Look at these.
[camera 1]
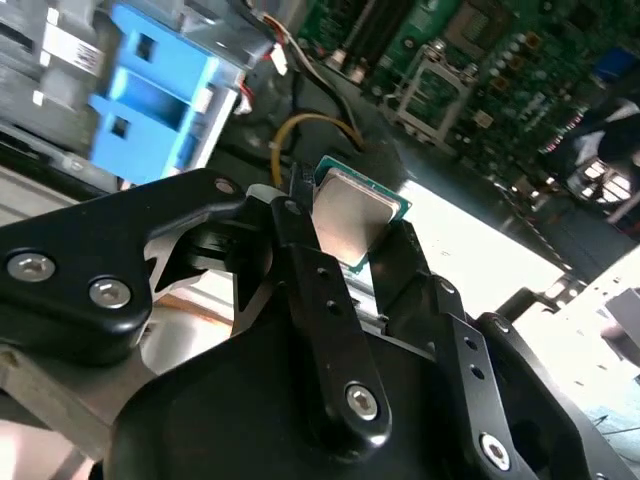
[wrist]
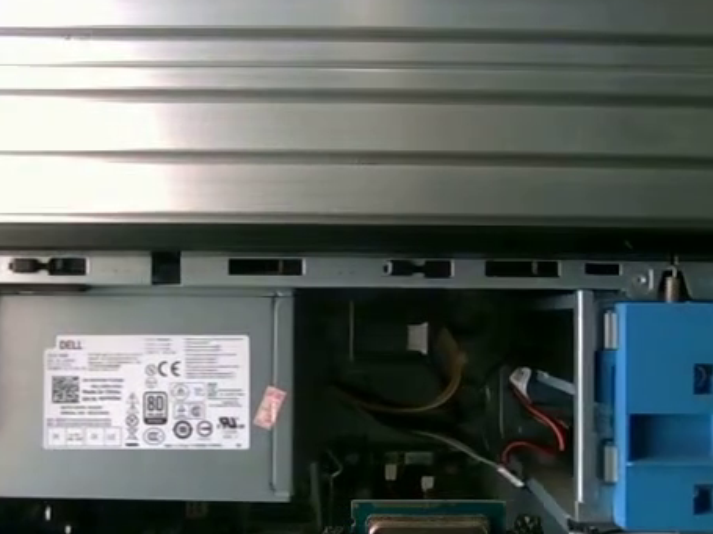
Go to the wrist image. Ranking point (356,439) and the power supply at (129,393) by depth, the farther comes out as point (356,439).
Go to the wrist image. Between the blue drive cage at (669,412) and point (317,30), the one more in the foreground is the blue drive cage at (669,412).
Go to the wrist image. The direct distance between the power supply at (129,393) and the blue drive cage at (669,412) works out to 197 mm.
